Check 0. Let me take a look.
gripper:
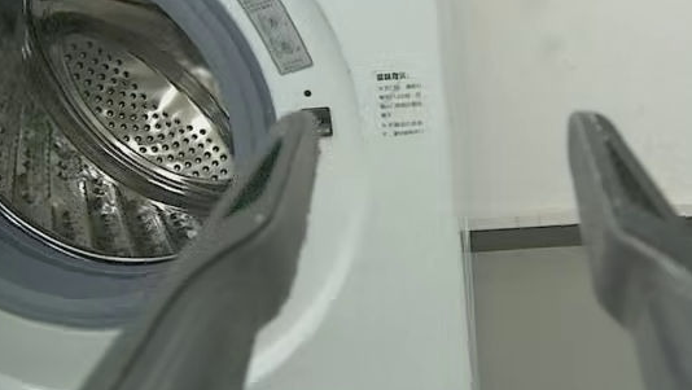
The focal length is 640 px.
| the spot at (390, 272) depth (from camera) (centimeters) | 49.9 |
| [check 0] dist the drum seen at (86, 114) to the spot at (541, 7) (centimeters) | 68.2 |
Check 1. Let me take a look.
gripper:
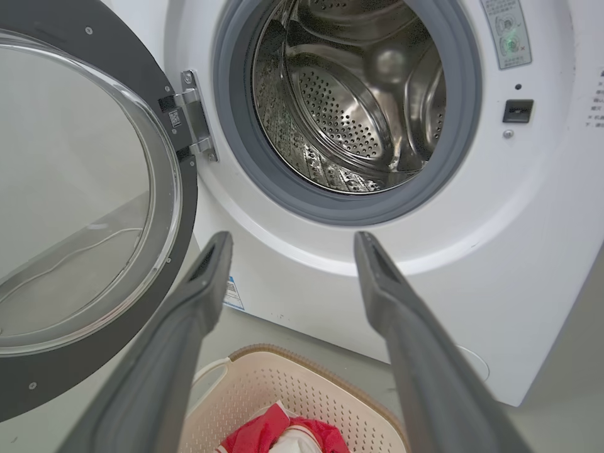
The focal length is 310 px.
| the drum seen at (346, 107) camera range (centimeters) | 75.2 |
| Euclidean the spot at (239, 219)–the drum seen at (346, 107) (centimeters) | 40.4 |
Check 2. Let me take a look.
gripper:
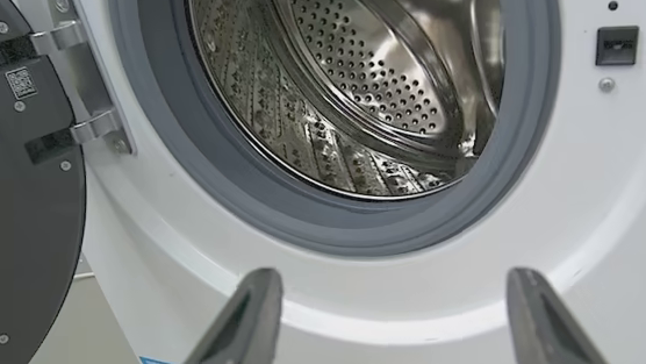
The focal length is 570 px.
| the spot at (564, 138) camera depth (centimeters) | 36.5 |
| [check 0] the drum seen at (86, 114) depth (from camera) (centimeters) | 92.5 |
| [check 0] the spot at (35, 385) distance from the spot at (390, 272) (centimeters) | 34.7 |
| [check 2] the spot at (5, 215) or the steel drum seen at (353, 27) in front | spot at (5, 215) |
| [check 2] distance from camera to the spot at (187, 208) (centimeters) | 55.7 |
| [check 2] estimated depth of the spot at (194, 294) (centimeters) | 58.5 |
